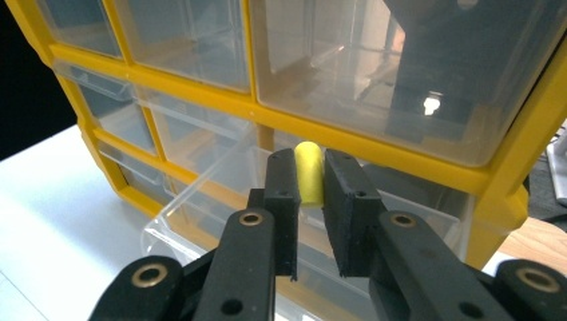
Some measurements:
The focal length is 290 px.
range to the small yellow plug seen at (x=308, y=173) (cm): 11
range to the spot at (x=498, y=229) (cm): 14
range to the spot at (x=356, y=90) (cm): 14
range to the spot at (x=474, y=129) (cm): 12
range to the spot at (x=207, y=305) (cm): 5
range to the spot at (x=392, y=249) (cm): 6
